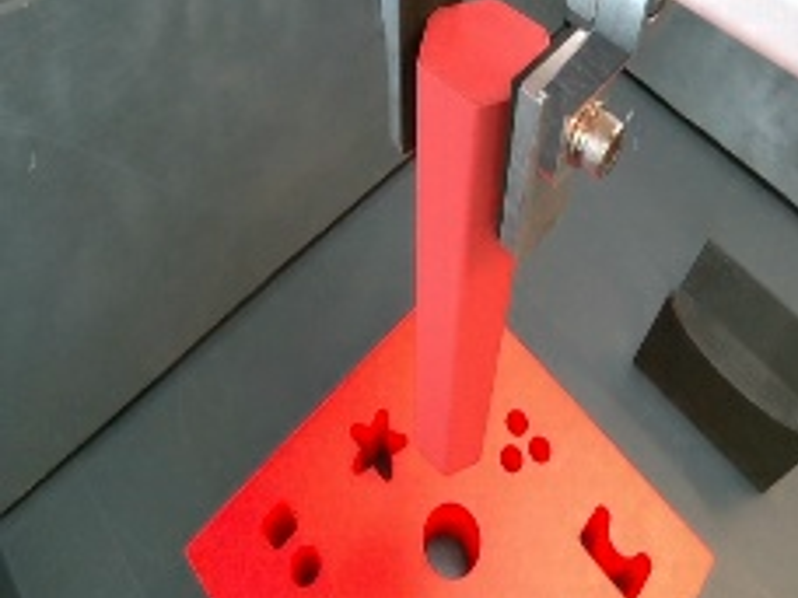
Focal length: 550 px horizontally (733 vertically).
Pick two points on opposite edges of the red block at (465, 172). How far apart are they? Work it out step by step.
Physical span: about 15.2 cm
Edge pixels: (424, 453), (491, 0)
Apparent span = sqrt((491 - 424)^2 + (453 - 0)^2) = 458 px
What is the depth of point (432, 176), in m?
0.15
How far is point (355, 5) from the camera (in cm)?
48.5
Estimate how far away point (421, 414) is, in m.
0.23
